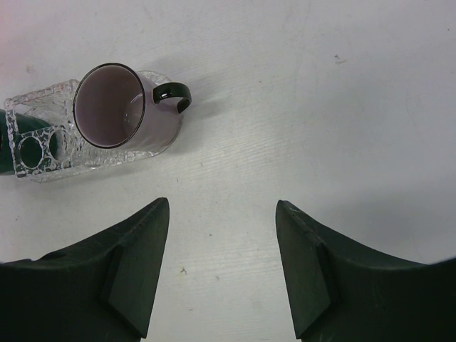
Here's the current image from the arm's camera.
| the mug seen at x=121, y=113 side-to-side offset | left: 13.2 centimetres |
| end effector to the mug seen at x=121, y=113 axial | 20.6 centimetres |
